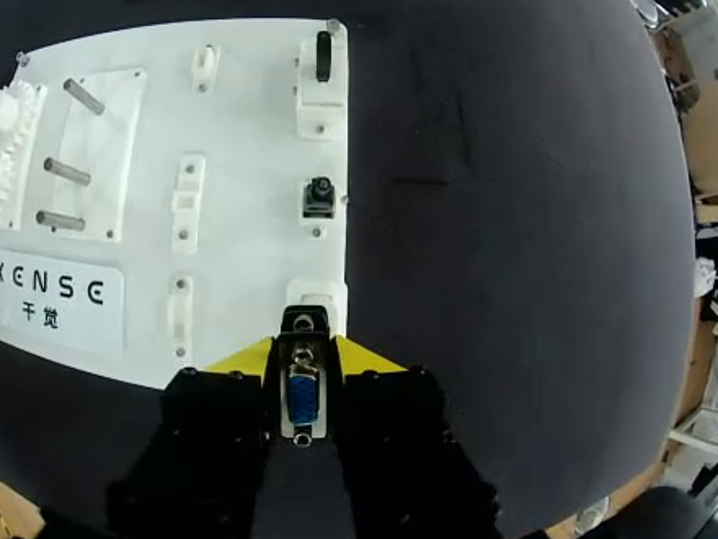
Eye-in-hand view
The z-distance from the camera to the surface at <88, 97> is 14.4 cm.
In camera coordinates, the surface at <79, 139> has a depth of 16.2 cm.
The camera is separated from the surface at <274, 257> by 19.3 cm.
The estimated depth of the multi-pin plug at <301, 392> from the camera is 10.2 cm.
